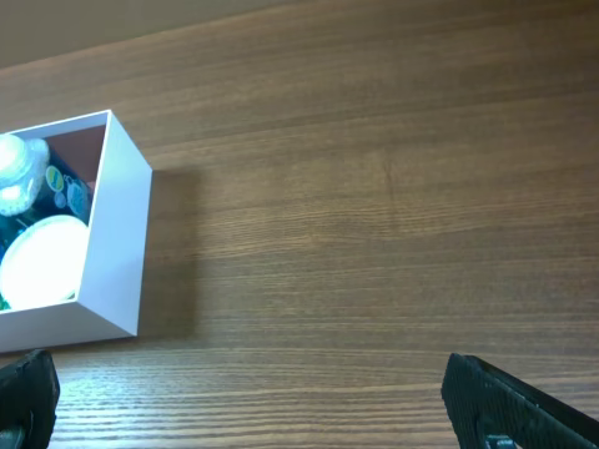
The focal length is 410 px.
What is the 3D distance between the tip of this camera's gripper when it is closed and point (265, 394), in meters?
0.236

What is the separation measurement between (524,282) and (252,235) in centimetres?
22.7

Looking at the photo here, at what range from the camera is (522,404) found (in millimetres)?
74

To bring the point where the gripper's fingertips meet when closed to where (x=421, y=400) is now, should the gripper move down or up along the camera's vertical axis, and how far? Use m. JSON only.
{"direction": "down", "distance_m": 0.091}

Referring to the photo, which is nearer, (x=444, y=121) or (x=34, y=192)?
(x=34, y=192)

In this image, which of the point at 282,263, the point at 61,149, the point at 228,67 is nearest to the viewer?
the point at 282,263

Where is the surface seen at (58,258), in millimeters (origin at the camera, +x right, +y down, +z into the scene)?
(-189, 27, 299)

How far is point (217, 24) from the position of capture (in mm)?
564

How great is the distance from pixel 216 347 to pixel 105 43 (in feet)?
1.650

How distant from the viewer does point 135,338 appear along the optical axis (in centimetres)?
34.3

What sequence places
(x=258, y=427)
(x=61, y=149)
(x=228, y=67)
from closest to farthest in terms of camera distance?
(x=258, y=427) → (x=61, y=149) → (x=228, y=67)

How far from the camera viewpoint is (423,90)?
0.447 meters

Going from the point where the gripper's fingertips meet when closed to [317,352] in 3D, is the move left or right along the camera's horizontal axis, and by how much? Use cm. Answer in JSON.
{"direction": "right", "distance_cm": 2.3}

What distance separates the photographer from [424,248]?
354 mm

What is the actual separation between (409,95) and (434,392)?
0.298 m

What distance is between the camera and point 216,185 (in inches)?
16.45

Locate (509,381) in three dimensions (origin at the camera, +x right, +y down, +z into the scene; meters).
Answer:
(0.040, 0.030, 0.080)

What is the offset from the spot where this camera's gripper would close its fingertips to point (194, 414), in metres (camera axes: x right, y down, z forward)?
(-0.073, 0.113, 0.213)

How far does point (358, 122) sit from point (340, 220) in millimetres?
121

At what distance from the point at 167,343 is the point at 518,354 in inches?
10.68

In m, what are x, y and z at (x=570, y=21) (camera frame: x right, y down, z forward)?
(0.294, -0.221, 0.468)

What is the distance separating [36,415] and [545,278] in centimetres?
34.9

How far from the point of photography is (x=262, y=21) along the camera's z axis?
550 millimetres

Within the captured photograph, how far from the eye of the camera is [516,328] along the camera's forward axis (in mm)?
314

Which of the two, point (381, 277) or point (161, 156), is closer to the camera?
point (381, 277)

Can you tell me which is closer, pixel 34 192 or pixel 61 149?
pixel 34 192

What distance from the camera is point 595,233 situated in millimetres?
343
